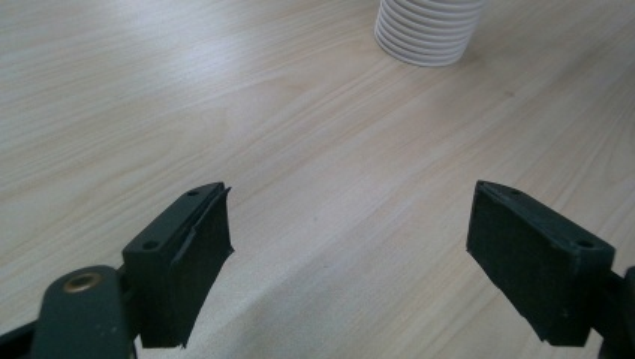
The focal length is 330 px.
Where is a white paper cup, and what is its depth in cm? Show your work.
Position in the image: (424, 27)
Endpoints: (375, 32), (471, 32)
Size in the image = 471 - 375 = 96 px
Real size ~ 6.8 cm
Depth = focal length * real size / size in the image = 330 * 6.8 / 96 = 23.4 cm
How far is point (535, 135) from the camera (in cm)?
21.1
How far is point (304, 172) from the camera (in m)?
0.180
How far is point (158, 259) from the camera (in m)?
0.063
